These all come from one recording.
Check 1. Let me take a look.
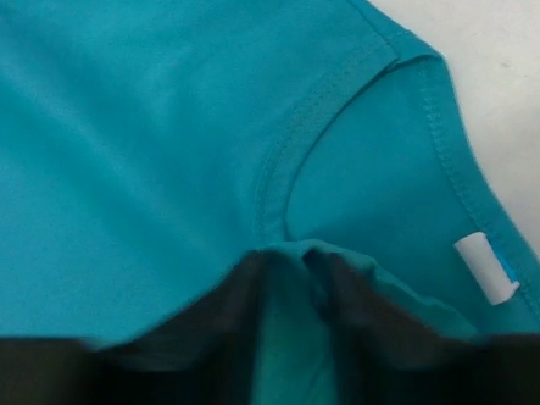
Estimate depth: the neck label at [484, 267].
roughly 7.0 inches

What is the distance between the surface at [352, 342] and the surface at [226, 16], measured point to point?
roughly 6.4 inches

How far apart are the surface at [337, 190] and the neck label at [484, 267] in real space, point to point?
roughly 2.5 inches

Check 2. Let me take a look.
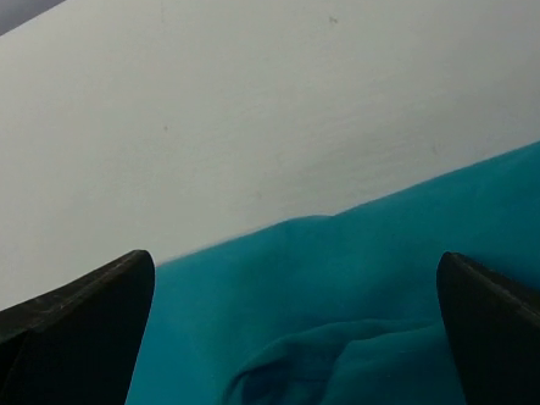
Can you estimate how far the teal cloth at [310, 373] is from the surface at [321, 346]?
roughly 0.4 inches

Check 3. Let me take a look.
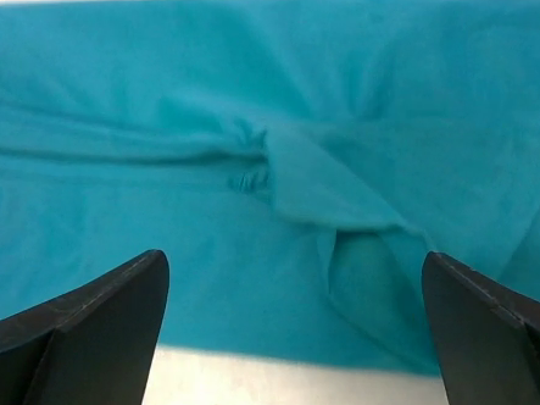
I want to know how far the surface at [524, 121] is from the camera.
roughly 10.2 inches

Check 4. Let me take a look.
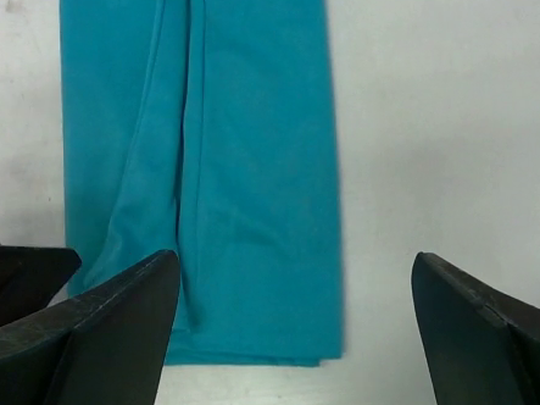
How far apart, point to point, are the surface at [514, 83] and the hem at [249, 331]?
roughly 9.8 inches

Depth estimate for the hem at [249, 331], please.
roughly 12.4 inches

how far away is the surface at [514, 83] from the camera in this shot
roughly 12.7 inches

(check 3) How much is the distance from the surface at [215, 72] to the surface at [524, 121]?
roughly 7.2 inches

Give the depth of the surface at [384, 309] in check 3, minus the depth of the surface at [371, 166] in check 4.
-2.7 inches

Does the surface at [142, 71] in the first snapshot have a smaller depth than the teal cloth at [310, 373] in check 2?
no

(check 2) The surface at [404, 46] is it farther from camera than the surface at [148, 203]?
no

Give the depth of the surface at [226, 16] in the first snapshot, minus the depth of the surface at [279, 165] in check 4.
-5.2 inches

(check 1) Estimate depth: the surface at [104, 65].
roughly 8.1 inches

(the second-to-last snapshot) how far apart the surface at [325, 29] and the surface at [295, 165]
roughly 3.5 inches

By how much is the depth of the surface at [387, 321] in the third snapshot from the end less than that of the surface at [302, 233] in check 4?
5.8 inches

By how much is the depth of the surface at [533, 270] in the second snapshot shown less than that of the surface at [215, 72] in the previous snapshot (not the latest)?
5.2 inches

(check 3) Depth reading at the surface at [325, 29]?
roughly 11.3 inches

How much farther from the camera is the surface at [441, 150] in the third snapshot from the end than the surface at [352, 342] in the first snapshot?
4.4 inches

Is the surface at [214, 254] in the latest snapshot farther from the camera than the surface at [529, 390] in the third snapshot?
yes

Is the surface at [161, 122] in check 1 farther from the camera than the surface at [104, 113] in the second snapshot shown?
no

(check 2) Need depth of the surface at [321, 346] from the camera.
roughly 6.9 inches

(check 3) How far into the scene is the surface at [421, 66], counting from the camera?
roughly 10.7 inches

